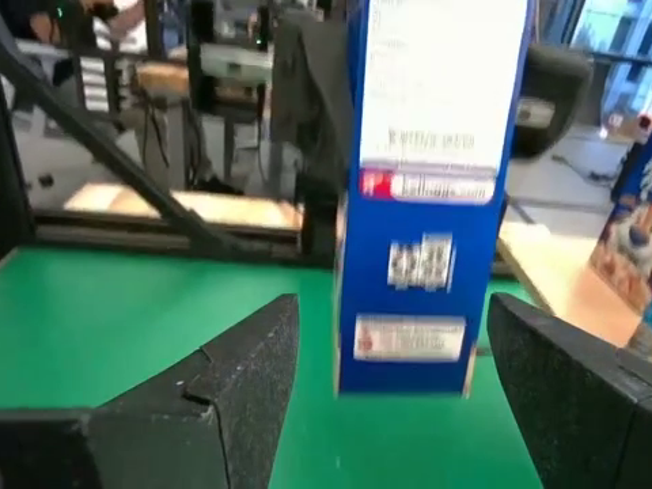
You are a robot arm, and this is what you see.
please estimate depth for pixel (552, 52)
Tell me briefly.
Looks like 18.8 cm.
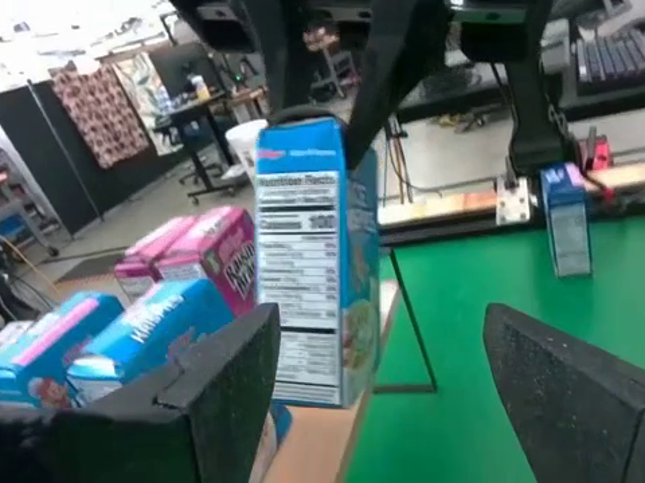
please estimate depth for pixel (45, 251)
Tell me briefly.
Looks like 442.1 cm.
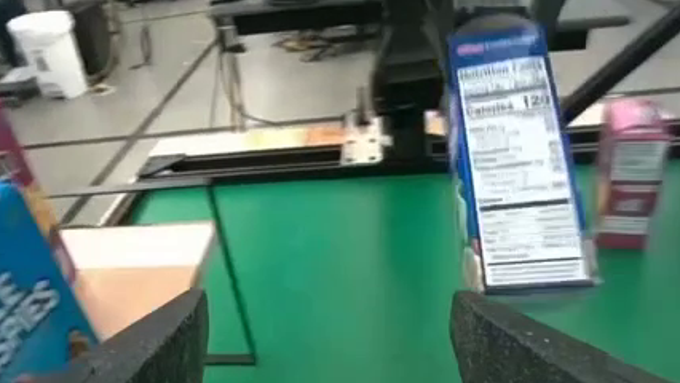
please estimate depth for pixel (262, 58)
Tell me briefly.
Looks like 393.9 cm.
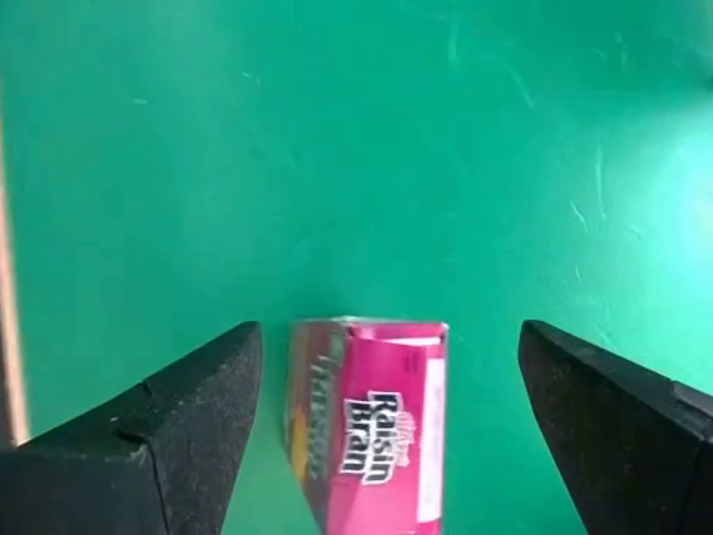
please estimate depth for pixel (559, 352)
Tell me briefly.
Looks like 8.9 cm.
